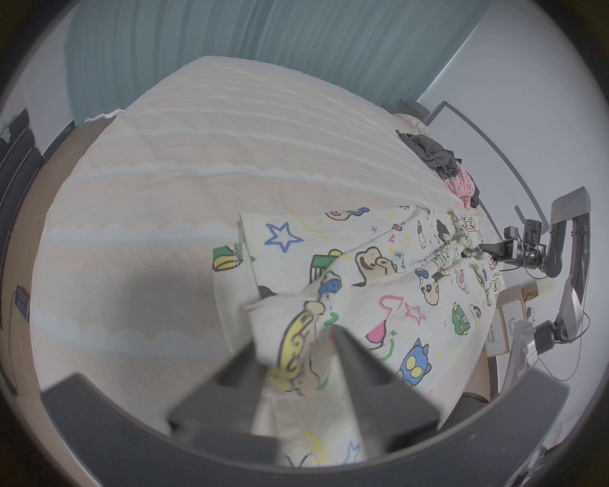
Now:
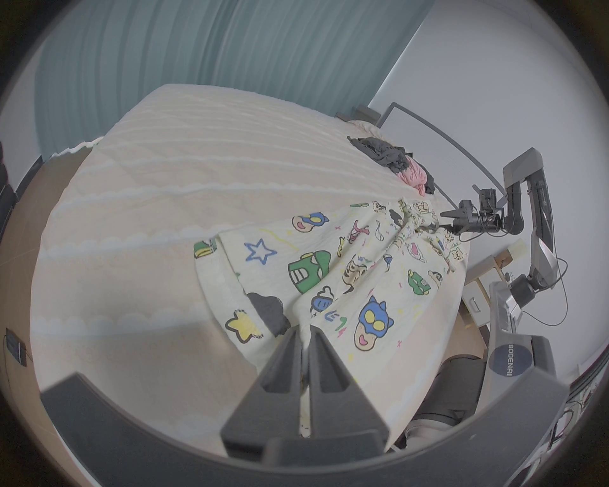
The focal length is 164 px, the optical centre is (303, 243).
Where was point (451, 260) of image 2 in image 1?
[490, 292]
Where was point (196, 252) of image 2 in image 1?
[216, 261]
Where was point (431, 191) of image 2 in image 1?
[475, 205]
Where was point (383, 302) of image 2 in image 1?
[427, 345]
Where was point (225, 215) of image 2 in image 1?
[258, 210]
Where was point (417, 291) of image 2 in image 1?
[458, 329]
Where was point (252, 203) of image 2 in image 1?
[292, 198]
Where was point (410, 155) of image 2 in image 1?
[459, 161]
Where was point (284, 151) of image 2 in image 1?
[332, 136]
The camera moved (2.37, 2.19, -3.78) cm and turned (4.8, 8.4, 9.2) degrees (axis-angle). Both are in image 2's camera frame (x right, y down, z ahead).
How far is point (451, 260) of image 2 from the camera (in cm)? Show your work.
Match in image 1: (490, 292)
Lens distortion: too large to triangulate
Depth by eye ≈ 28.8 cm
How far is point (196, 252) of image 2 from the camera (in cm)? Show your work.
Match in image 1: (216, 261)
Lens distortion: too large to triangulate
Depth by eye ≈ 13.0 cm
